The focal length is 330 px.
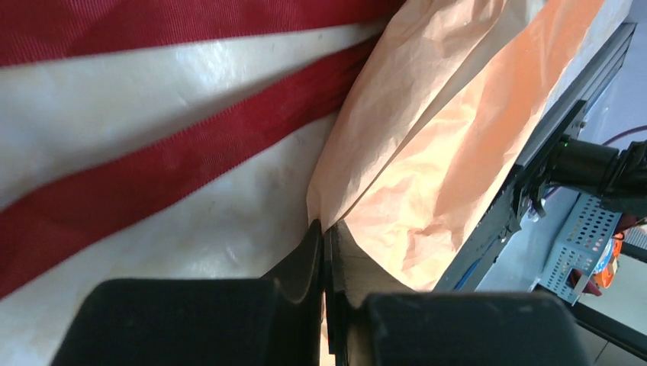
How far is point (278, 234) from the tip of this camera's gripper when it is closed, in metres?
0.023

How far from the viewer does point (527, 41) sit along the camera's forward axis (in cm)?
19.1

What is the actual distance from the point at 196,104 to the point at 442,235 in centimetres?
17.1

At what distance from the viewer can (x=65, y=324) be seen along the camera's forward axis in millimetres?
98

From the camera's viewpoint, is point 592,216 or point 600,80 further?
point 592,216

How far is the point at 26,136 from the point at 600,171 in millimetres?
488

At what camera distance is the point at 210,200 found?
0.385 feet

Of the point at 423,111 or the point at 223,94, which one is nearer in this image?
the point at 223,94

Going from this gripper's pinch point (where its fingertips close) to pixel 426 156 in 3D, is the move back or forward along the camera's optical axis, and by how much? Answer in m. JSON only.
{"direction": "forward", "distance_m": 0.044}

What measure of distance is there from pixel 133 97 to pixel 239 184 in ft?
0.151

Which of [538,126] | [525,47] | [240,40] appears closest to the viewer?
[240,40]

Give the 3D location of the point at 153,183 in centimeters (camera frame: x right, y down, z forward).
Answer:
(-5.4, 0.0, 10.1)

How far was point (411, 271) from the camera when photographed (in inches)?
8.35

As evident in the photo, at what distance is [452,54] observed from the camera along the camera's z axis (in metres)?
0.126

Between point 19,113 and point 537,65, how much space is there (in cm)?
23.3

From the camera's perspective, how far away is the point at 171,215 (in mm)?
109

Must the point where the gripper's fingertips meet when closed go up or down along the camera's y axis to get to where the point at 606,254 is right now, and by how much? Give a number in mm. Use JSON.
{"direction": "down", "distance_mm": 137}

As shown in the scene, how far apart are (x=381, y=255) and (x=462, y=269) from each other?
0.201 m

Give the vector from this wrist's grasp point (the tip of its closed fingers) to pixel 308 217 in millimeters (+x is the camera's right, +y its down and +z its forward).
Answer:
(-10, -3, 7)

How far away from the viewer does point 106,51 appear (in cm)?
8.1

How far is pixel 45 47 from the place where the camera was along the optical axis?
73mm

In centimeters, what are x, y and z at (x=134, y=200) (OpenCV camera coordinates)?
(-5.9, 0.5, 9.9)

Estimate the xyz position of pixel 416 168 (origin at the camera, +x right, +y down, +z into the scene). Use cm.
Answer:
(5.1, -0.8, 19.2)

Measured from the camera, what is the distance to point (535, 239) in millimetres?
589

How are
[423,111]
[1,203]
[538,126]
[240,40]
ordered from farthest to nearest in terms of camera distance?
1. [538,126]
2. [423,111]
3. [240,40]
4. [1,203]

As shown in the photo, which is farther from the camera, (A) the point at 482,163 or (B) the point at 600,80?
(B) the point at 600,80

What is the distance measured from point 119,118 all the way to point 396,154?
0.098 metres
